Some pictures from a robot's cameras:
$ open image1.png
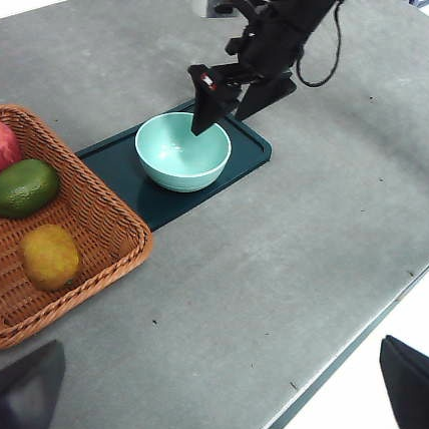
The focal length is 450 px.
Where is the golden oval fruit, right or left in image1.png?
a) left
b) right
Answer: a)
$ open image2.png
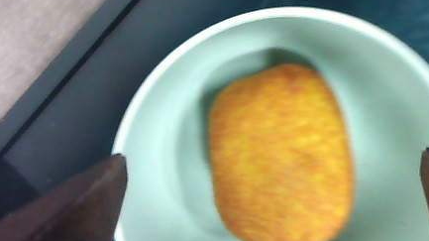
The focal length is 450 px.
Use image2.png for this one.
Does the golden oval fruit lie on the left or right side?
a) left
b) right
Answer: b)
